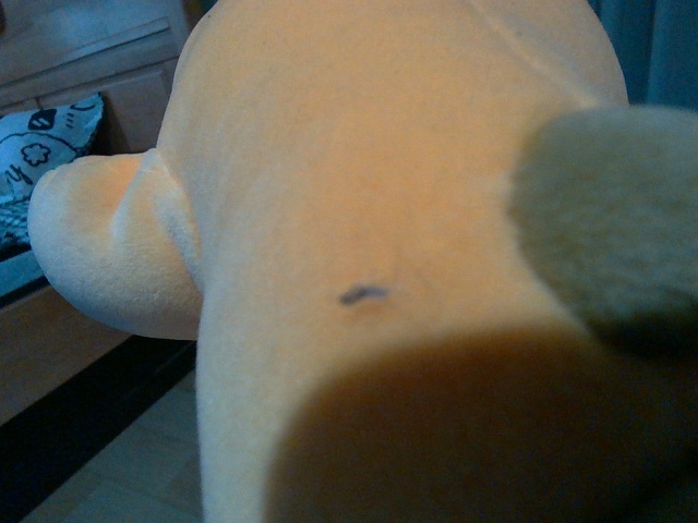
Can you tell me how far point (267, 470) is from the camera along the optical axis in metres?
0.08

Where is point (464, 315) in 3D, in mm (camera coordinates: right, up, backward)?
(20, -9, -76)

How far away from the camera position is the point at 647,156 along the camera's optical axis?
0.236 feet

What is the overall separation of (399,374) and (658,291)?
43 millimetres

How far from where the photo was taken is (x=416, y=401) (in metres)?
0.08

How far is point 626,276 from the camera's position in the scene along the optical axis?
0.227 feet

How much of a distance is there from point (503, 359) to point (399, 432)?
0.86 inches

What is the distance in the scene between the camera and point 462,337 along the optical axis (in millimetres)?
75

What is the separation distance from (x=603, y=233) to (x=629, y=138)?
0.060ft

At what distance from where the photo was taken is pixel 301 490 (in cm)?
7.5

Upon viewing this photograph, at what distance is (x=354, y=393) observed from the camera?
77mm

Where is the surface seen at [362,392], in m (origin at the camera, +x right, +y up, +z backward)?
(0.002, -0.022, -0.077)

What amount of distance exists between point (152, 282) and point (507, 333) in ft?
0.27

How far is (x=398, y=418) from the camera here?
75 millimetres

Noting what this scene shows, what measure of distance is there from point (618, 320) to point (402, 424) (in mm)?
39

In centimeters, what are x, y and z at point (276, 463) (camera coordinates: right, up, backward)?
(-1.3, -3.6, -7.8)

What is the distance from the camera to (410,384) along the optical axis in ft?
0.25

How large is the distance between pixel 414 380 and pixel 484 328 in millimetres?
15
